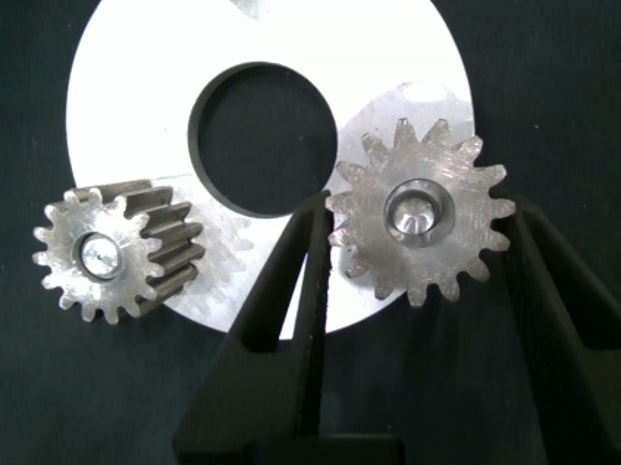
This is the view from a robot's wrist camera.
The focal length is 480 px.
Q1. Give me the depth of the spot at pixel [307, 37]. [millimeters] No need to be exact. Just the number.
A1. 149

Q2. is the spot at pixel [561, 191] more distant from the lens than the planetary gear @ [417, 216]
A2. Yes.

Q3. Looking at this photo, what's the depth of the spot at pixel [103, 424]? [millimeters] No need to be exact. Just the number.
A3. 204

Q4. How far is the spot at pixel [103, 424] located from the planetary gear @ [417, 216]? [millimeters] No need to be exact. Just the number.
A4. 167

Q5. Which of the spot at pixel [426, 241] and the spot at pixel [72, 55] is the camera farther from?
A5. spot at pixel [72, 55]

